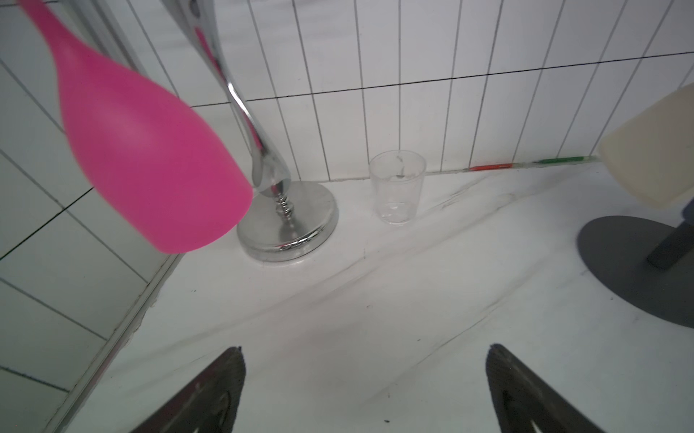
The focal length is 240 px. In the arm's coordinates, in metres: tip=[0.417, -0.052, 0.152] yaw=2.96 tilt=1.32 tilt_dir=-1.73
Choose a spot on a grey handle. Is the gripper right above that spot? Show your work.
Grey handle: pixel (271, 178)
Where the gripper would land: (374, 432)
Offset right in the picture: about -0.121 m
Offset up in the picture: about 0.234 m
Picture right, in the arm's axes = (cos(yaw), sin(yaw)) = (cos(2.96), sin(2.96)) = (-0.984, 0.181)
Picture up, in the arm's axes = (-sin(yaw), cos(yaw)) = (-0.181, -0.984)
Move = offset right * picture right + offset up * picture up = -0.121 * (-0.984, 0.181) + 0.234 * (-0.181, -0.984) = (0.077, -0.252) m
Goal = tip + move = (0.417, -0.052) + (0.077, -0.252) = (0.494, -0.304) m
Length of the move = sqrt(0.077^2 + (-0.252)^2) = 0.264 m
Lined up (within 0.02 m)? 0.264 >= 0.02, so no
